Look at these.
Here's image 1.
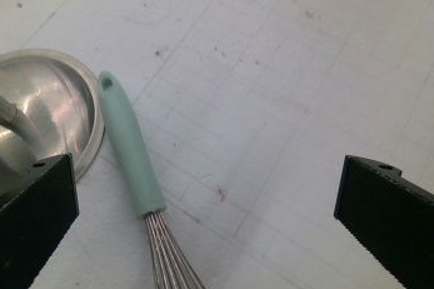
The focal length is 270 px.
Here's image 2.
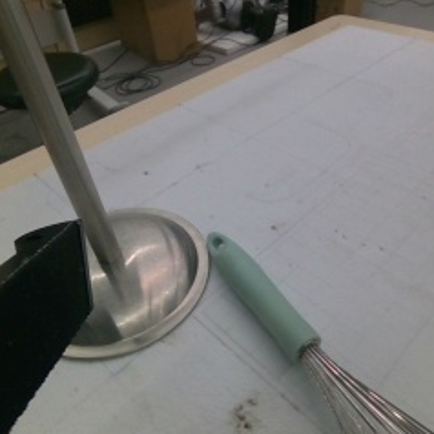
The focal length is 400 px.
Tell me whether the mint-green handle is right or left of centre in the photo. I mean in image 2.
Right.
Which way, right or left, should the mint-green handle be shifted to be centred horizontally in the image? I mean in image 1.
Right.
